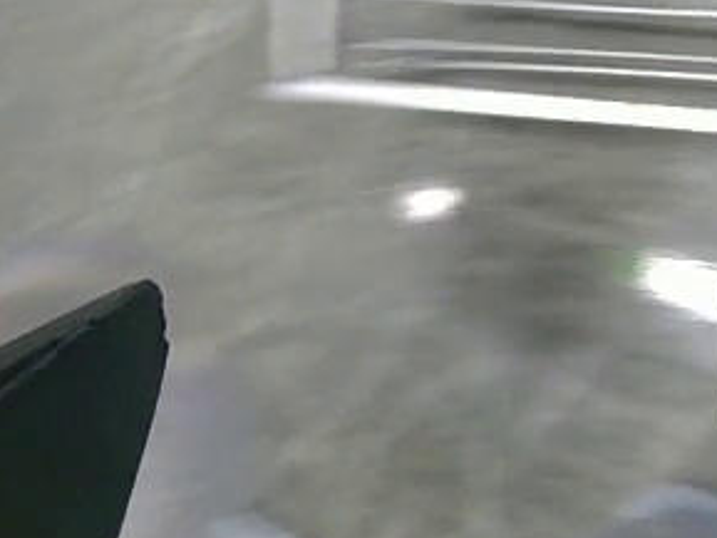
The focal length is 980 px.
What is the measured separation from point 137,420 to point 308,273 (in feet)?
1.185

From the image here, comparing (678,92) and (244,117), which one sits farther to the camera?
(244,117)

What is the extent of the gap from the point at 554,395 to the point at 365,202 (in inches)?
5.10

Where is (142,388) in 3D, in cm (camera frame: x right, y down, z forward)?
(-3.1, 1.7, 14.8)

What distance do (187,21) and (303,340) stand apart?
18.2 centimetres

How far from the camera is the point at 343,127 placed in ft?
1.558

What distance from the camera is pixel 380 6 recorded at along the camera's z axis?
0.448 meters

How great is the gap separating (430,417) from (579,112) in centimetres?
16.8

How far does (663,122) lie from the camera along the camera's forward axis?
374 mm

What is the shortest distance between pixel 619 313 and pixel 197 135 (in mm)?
256

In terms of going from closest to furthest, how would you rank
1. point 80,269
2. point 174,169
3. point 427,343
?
point 427,343
point 174,169
point 80,269

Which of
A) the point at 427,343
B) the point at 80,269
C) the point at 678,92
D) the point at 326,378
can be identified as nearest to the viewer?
the point at 678,92

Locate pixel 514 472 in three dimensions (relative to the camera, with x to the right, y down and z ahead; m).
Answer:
(0.072, 0.093, 0.451)

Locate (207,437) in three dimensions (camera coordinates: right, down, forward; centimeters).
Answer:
(-8.5, 9.5, 57.9)

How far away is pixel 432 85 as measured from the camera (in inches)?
17.26

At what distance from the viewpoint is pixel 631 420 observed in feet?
1.340

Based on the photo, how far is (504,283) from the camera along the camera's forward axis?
435mm

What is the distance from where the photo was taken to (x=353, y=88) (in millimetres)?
467

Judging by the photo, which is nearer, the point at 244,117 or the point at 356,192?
the point at 356,192

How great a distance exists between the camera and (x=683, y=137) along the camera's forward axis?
37.0 centimetres

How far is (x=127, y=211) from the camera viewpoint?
0.586 m

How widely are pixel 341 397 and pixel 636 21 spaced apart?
0.799 feet

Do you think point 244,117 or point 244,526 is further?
point 244,526
